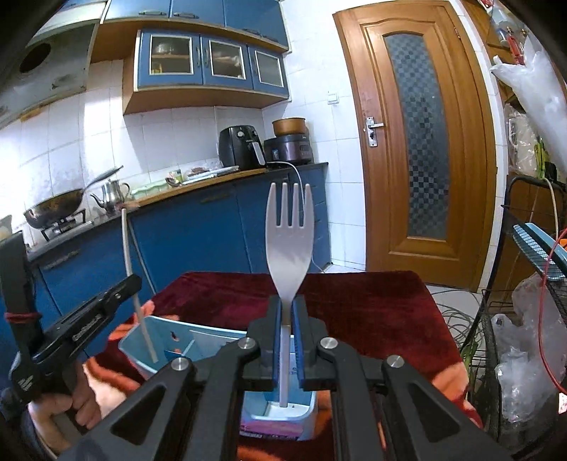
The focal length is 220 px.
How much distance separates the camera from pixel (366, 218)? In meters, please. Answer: 1.308 meters.
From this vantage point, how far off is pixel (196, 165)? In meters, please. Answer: 1.229 meters.
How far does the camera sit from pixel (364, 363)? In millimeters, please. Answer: 70 millimeters.
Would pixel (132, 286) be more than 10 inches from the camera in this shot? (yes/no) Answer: No.
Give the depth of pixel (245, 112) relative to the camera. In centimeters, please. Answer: 142.3 centimeters.
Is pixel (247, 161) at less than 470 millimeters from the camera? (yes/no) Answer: No.
